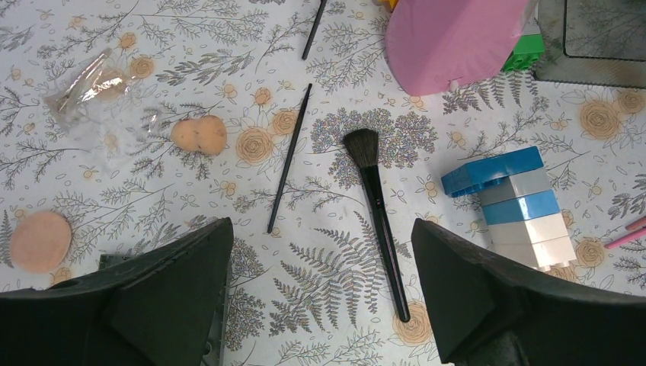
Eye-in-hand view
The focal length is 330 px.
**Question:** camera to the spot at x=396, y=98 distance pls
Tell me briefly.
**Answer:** The camera is 35.2cm from the spot at x=396, y=98.

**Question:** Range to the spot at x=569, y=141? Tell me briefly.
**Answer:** Around 34.0cm.

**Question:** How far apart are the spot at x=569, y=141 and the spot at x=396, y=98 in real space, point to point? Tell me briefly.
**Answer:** roughly 18.6cm

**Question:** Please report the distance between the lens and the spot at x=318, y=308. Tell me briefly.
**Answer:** Roughly 31.5cm from the viewpoint.

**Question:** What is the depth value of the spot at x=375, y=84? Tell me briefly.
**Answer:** I'd estimate 35.5cm.

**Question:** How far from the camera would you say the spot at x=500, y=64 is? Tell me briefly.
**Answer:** Looks like 33.3cm.

